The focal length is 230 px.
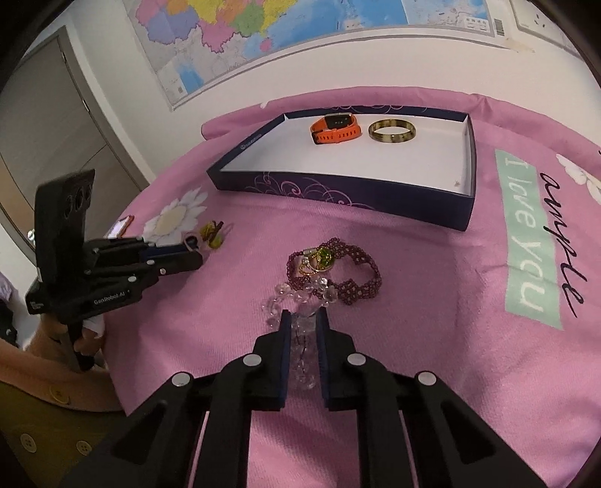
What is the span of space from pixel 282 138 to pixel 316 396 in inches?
13.71

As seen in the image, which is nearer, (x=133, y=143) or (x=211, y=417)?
(x=211, y=417)

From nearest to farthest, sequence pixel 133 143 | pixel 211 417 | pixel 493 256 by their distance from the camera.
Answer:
pixel 211 417 < pixel 493 256 < pixel 133 143

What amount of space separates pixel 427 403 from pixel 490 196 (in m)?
0.183

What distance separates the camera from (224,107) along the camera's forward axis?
50.4 cm

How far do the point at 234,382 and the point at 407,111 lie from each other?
1.082 ft

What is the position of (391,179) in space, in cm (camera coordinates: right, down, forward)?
(8.2, -7.4, 19.2)

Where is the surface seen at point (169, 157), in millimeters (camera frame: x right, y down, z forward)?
(-651, -502, 915)

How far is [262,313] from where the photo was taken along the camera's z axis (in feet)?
0.491

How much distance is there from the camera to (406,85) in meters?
0.263

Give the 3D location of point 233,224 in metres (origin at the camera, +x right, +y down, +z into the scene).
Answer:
(-0.070, -0.036, 0.225)

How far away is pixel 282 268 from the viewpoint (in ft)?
0.552

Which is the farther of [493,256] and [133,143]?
[133,143]

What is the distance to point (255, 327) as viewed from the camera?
0.473ft

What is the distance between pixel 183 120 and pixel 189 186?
0.527 metres

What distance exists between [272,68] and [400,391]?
1.761 ft

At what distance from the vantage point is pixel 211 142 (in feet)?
1.603

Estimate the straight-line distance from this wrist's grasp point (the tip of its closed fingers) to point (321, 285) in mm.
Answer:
29

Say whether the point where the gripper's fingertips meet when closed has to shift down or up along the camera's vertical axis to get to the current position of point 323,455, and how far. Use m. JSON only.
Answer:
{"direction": "down", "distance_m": 0.059}

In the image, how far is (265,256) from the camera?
0.182 meters

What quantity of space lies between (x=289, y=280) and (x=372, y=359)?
0.092m

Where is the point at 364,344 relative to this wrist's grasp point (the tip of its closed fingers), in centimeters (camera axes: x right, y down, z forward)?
(3.3, 0.9, -1.3)

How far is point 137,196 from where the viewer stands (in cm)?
43.9

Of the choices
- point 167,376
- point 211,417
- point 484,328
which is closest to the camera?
point 211,417

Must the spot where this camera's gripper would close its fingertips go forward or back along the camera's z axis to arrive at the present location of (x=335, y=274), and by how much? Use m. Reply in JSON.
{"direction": "forward", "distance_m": 0.021}

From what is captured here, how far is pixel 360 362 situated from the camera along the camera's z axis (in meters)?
0.075

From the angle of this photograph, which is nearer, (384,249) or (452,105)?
(384,249)
